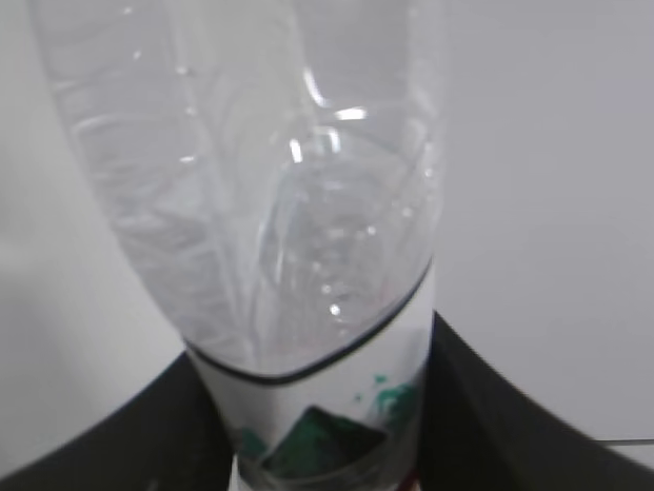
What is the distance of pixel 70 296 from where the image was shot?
8.99 inches

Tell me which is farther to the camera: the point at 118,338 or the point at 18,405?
the point at 118,338

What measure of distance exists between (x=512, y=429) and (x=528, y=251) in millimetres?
291

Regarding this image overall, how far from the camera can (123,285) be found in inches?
10.72

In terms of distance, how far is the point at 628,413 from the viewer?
340 mm

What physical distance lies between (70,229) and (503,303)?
0.27 metres

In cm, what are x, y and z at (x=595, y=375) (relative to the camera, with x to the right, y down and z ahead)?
(17.5, 8.5, 34.2)

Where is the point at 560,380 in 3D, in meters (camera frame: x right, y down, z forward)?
(0.153, 0.088, 0.344)

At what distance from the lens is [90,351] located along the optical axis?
24.0cm

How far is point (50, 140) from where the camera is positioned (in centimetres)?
22.6

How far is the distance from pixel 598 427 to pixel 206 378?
333 mm

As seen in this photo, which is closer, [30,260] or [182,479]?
[182,479]

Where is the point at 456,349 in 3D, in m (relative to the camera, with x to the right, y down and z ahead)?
(0.024, 0.019, 0.096)

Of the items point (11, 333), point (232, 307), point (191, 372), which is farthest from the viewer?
point (232, 307)

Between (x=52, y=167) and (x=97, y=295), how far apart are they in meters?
0.06

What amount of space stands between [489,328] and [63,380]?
0.840 feet

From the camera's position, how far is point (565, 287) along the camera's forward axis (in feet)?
1.12

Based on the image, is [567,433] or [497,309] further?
[497,309]

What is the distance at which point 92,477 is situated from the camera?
6.1 centimetres

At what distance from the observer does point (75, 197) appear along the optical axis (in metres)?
0.24

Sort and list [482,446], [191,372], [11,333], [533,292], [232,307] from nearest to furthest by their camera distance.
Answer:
1. [482,446]
2. [191,372]
3. [11,333]
4. [232,307]
5. [533,292]

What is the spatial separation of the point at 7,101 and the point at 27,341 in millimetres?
93

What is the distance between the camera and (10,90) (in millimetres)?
203
